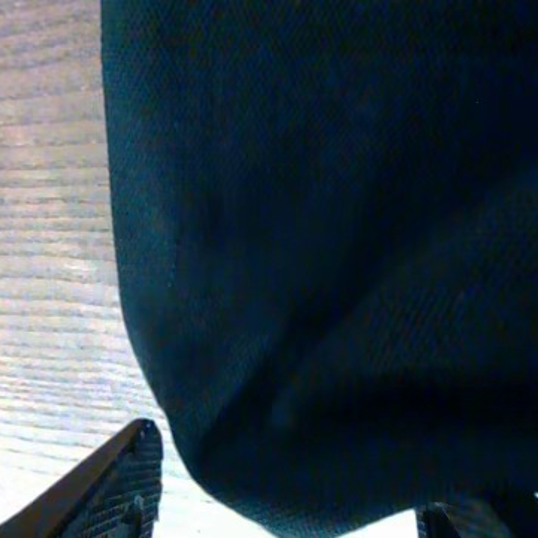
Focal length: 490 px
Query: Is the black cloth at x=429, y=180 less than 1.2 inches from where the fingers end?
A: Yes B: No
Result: B
